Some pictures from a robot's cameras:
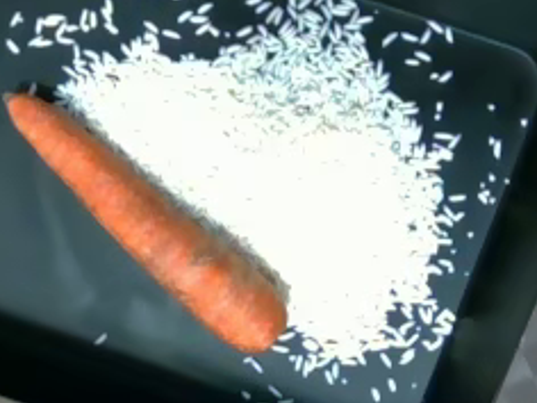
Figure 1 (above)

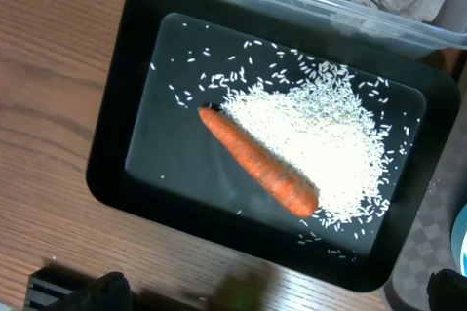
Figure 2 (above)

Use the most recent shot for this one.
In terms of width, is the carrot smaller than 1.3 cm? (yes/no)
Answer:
No.
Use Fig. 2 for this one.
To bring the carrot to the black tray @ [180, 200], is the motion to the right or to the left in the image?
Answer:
left
